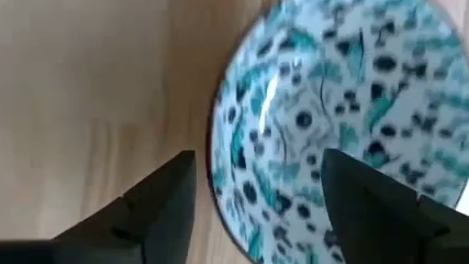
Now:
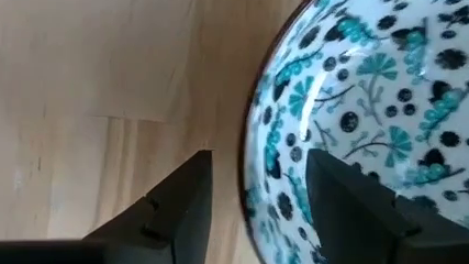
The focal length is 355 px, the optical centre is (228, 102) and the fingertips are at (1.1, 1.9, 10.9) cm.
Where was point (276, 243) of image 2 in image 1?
[242, 220]
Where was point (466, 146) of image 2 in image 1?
[400, 137]
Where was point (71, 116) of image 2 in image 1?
[59, 120]
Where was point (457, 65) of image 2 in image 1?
[389, 69]
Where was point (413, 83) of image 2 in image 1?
[356, 84]
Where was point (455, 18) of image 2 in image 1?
[383, 30]
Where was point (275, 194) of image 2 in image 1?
[241, 182]
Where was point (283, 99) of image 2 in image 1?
[246, 101]
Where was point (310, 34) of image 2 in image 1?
[265, 46]
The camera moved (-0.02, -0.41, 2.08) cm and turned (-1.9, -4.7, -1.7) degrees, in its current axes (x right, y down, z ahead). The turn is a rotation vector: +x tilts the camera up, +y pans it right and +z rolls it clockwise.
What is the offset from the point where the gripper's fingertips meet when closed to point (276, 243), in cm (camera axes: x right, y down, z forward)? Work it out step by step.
Same point in image 1: (242, 220)
Lens distortion: small
Corrected for the turn = (242, 220) rotated by (1.9, 4.7, 1.7) degrees = (268, 209)
Disparity in y = 209 − 243 = -34 px
Pixels from centre = 209 − 102 = 107 px
Depth = (focal length × move down − pixels from centre × move ahead) ÷ disparity = (355 × (-0.41) − 107 × 2.08) ÷ (-34) = (-145.55 − 222.56) ÷ (-34) = -368.11 ÷ (-34) = 10.8 cm
Right of the camera = (x − centre x) × depth ÷ focal length = (276 − 228) × 10.8 ÷ 355 = 1.5 cm
Down from the camera = (y − centre y) × depth ÷ focal length = (243 − 102) × 10.8 ÷ 355 = 4.3 cm
Offset = (right, down, depth) − fingertips = (1.5, 4.3, 10.8) − (1.1, 1.9, 10.9) = (0.4, 2.4, -0.1) cm
Between the fingers? no
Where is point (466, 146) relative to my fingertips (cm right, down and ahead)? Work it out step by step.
Same point in image 1: (400, 137)
Lens distortion: small
Corrected for the turn = (400, 137) rotated by (1.9, 4.7, 1.7) degrees = (436, 132)
Disparity in x = 436 − 466 = -30 px
Pixels from centre = 436 − 228 = 208 px
Depth = (focal length × move right − pixels from centre × move ahead) ÷ disparity = (355 × (-0.02) − 208 × 2.08) ÷ (-30) = (-7.1 − 432.64) ÷ (-30) = -439.74 ÷ (-30) = 14.7 cm
Right of the camera ≈ 10.0 cm
Down from the camera ≈ 1.9 cm
Offset = (right, down, depth) − fingertips = (10.0, 1.9, 14.7) − (1.1, 1.9, 10.9) = (8.9, 0.0, 3.8) cm
Between the fingers? no
